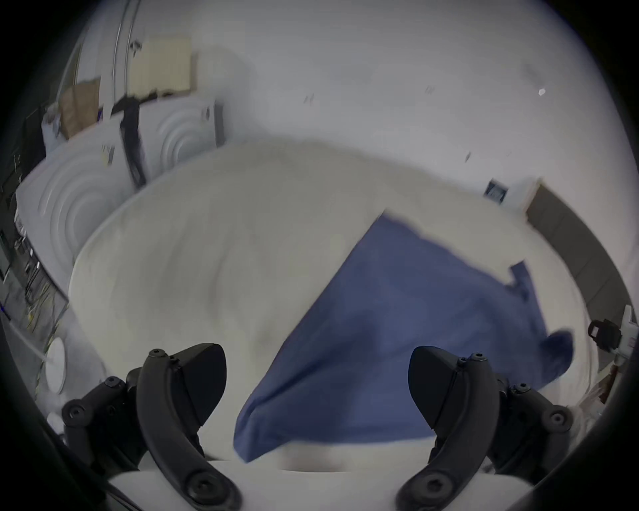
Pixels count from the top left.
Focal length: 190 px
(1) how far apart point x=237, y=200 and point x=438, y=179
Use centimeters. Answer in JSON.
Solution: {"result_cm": 100.8}
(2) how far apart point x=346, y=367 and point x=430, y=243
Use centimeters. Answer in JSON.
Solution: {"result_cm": 35.1}
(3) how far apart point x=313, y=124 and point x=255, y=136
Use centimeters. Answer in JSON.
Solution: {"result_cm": 40.8}
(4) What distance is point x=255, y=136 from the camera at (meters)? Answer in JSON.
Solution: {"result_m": 1.048}
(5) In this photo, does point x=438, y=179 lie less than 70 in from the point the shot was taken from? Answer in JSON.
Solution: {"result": true}
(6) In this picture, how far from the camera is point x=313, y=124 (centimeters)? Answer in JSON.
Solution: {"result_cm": 93.3}
